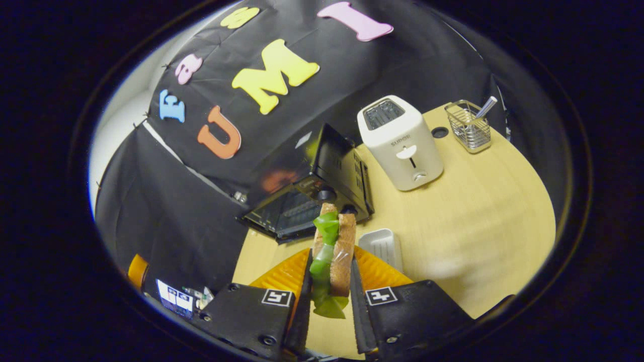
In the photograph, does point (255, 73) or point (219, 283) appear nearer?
point (255, 73)

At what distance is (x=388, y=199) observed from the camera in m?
0.37

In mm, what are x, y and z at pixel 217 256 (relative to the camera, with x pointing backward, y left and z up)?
(-852, 753, -572)

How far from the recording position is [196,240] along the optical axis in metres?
0.78

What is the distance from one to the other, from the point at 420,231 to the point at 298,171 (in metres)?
0.27

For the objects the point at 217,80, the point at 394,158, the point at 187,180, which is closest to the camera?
the point at 394,158

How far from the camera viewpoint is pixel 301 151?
34.4cm

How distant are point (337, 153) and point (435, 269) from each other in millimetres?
338

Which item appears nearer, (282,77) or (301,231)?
(301,231)

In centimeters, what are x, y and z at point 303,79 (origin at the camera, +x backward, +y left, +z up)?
(-50.4, 8.1, 46.5)

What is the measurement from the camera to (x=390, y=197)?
0.37 metres

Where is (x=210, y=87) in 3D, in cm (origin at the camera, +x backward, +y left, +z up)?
(-51.9, 58.7, 56.8)

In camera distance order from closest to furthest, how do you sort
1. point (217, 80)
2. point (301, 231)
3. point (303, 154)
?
point (303, 154)
point (301, 231)
point (217, 80)

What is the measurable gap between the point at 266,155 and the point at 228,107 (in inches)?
14.49

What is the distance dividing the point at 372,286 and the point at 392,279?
0.051 feet

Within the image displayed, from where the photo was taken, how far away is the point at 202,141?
0.79 metres

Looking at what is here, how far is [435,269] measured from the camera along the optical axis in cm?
19.2

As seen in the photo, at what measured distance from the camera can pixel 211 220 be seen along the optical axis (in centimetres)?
75.2

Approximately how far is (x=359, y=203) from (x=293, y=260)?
9.14 inches

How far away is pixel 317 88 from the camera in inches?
20.54

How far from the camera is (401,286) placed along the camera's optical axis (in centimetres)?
6.4

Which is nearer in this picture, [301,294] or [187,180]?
[301,294]

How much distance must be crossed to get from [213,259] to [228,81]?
127.0 centimetres
